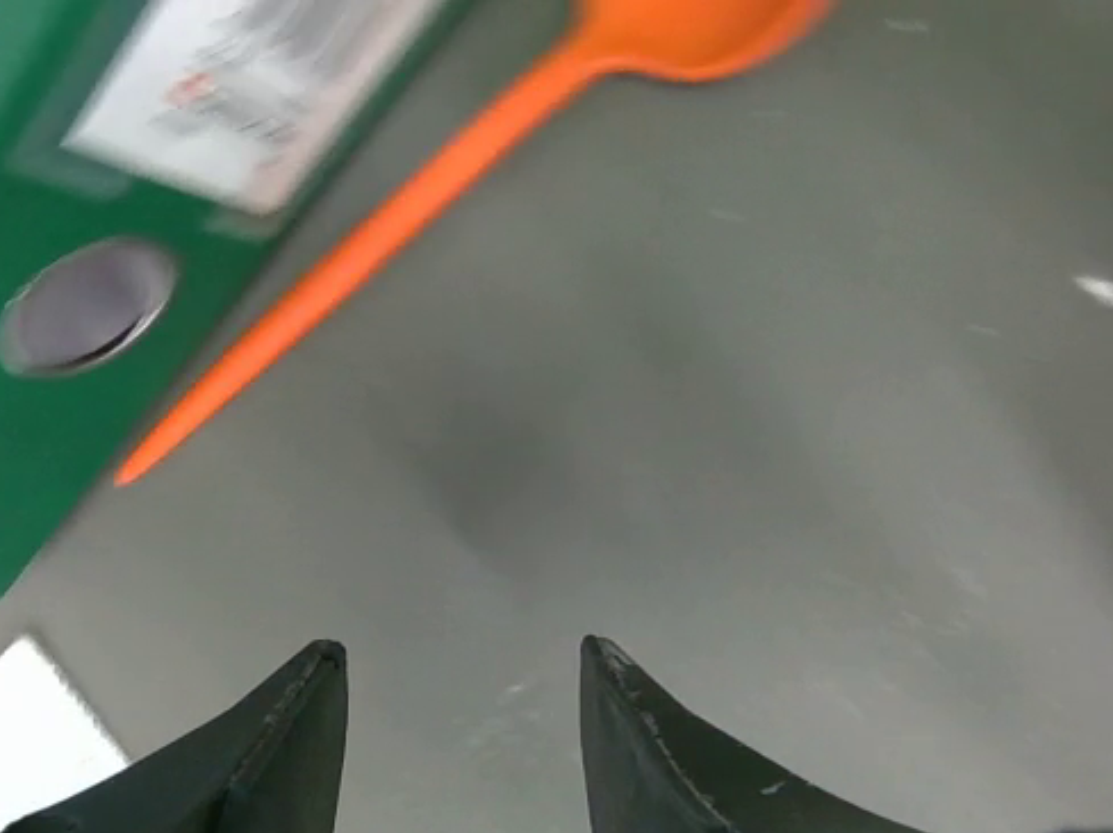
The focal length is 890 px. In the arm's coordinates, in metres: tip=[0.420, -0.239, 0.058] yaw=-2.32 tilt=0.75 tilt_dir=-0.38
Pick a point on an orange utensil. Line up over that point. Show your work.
Orange utensil: pixel (665, 39)
Going straight down, the gripper lands at: (515, 612)
Offset right in the picture ≈ 0.028 m
Offset up in the picture ≈ 0.100 m
Picture right, in the arm's axes = (cos(yaw), sin(yaw)) = (cos(-2.32), sin(-2.32)) = (-0.681, -0.732)
Picture up, in the arm's axes = (-sin(yaw), cos(yaw)) = (0.732, -0.681)
Move = offset right × picture right + offset up × picture up = 0.028 × (-0.681, -0.732) + 0.100 × (0.732, -0.681) = (0.054, -0.089) m
Target = tip + move = (0.420, -0.239) + (0.054, -0.089) = (0.474, -0.328) m
Length of the move = √(0.054² + (-0.089)²) = 0.104 m
Lined up before moving (within 0.02 m)? 0.104 ≥ 0.02, so no
